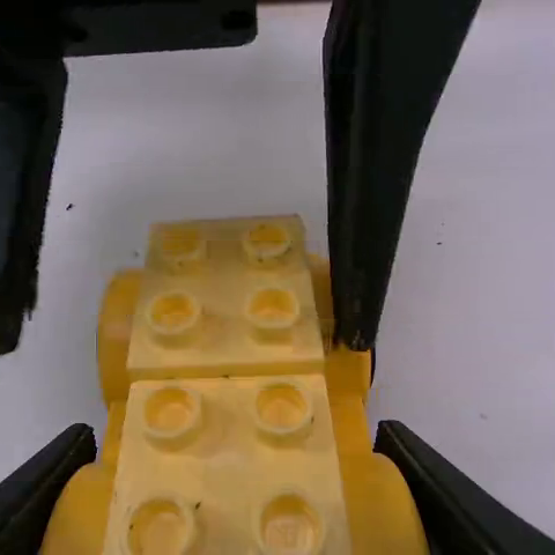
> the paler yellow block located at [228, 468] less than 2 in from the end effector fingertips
Yes
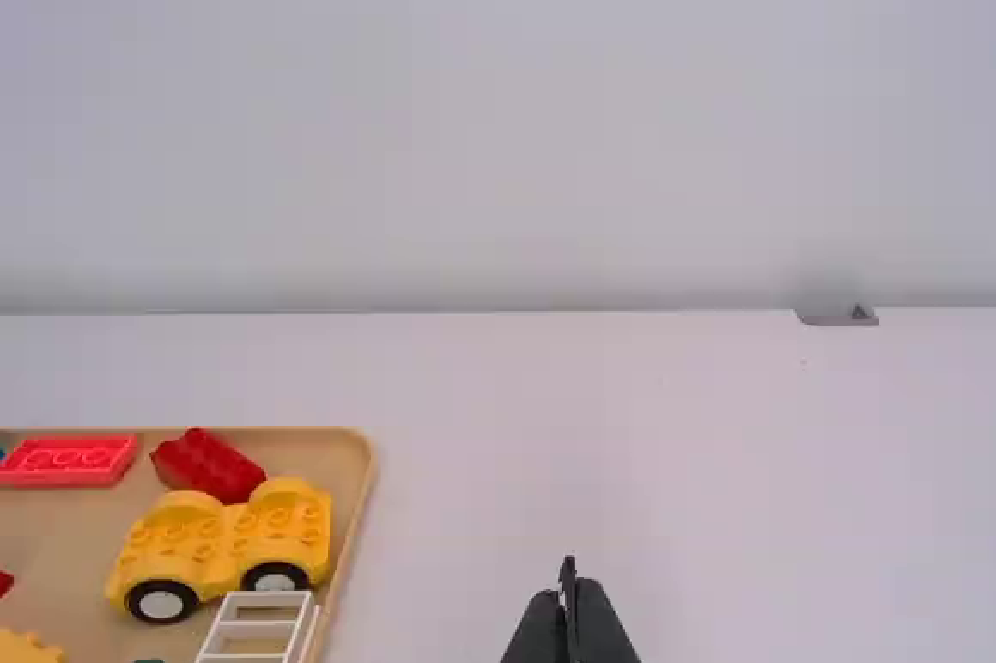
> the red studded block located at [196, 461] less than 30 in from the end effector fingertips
Yes
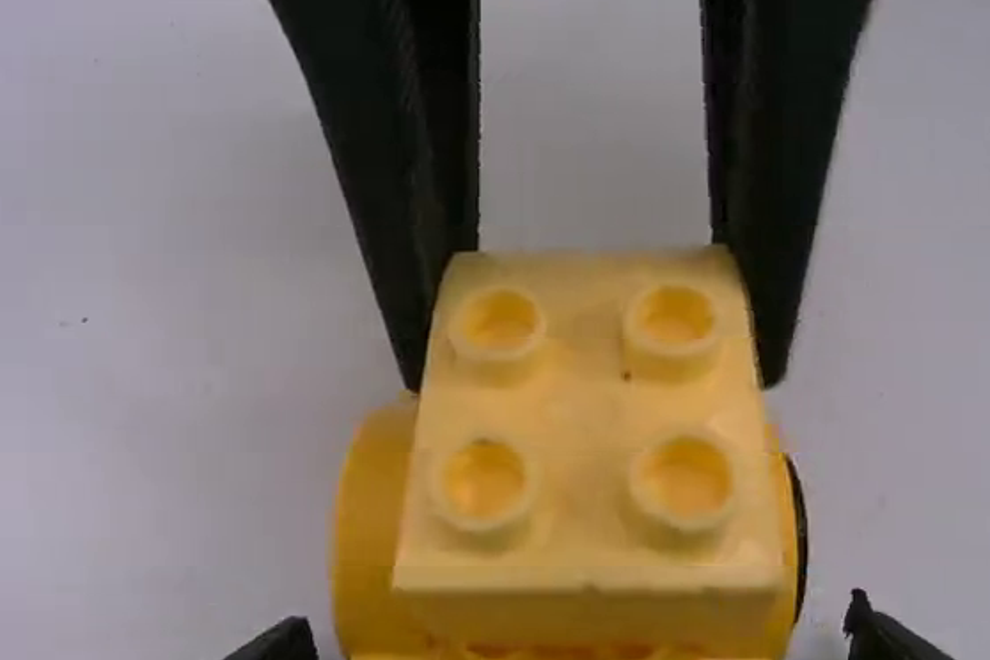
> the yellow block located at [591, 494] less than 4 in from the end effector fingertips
Yes
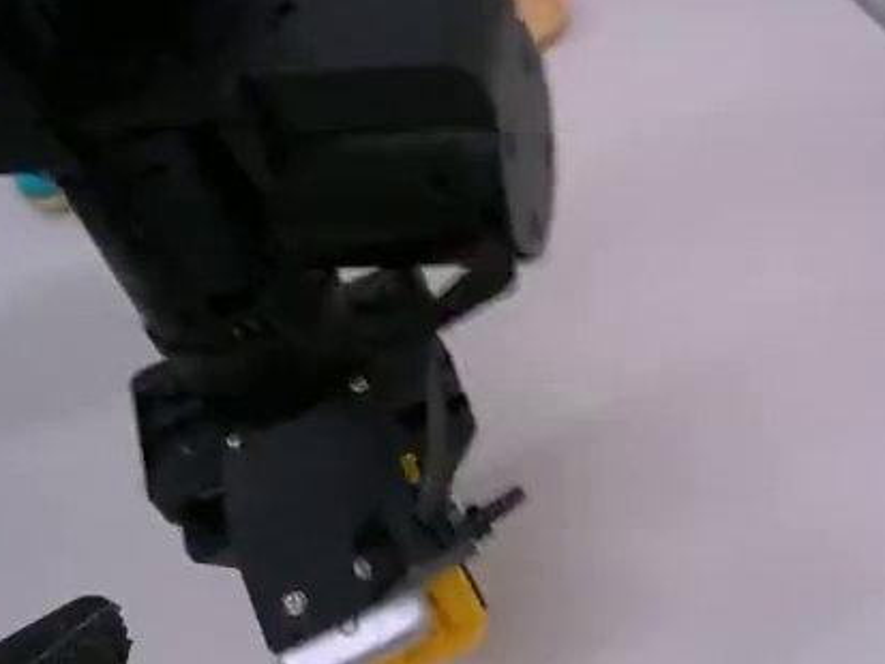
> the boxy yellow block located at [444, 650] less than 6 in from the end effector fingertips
No
